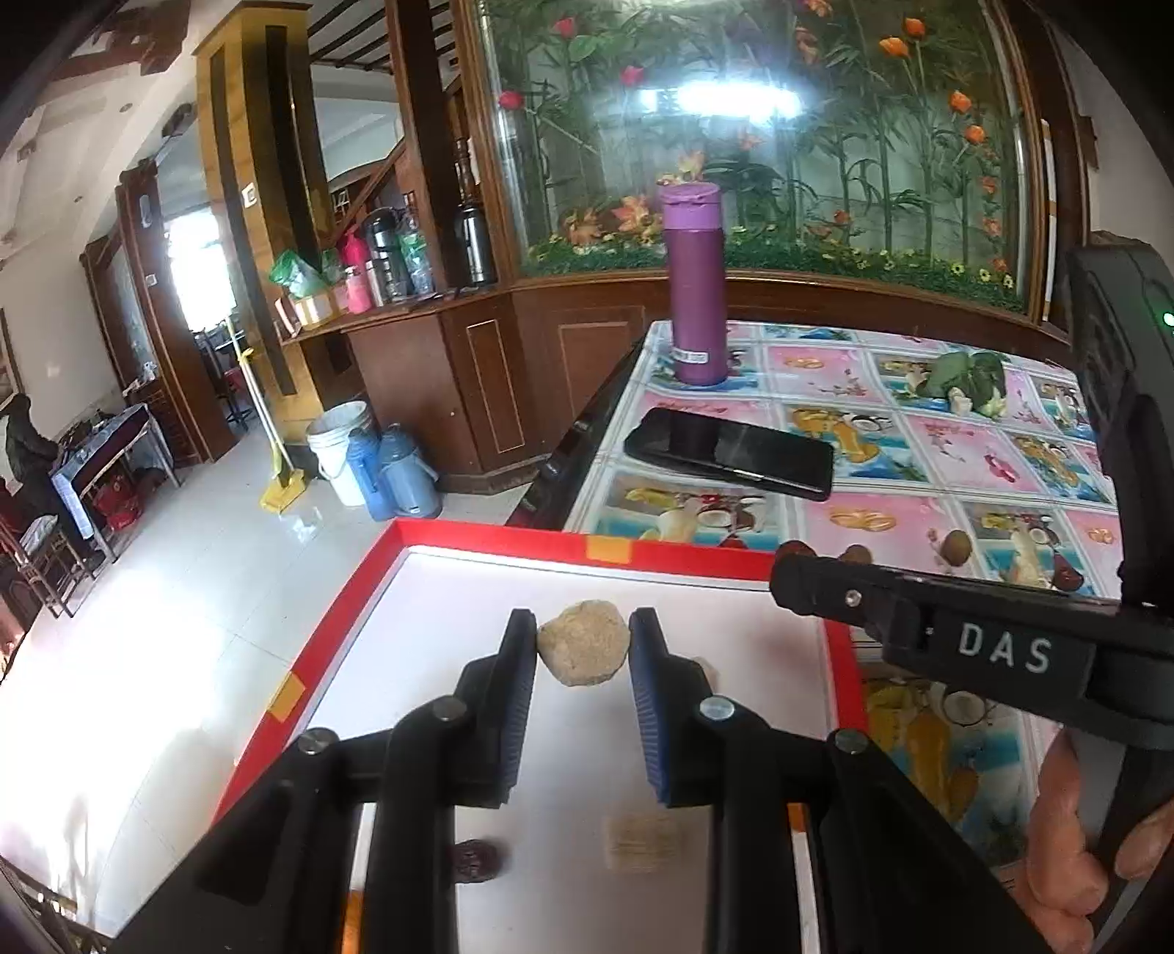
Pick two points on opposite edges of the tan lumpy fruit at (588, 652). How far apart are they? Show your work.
Actual size ~ 2.3 cm
Edge pixels: (570, 605), (600, 683)
Apparent size = sqrt((600 - 570)**2 + (683 - 605)**2) = 84 px
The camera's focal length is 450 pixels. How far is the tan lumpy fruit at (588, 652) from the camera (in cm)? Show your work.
Depth = focal length * actual size / apparent size = 450 * 2.3 / 84 = 12.3 cm
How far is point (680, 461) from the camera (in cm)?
34.5
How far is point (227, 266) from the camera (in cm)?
137.1
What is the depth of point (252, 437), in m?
2.757
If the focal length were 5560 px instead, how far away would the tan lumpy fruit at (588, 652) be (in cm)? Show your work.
Depth = focal length * actual size / apparent size = 5560 * 2.3 / 84 = 152.2 cm
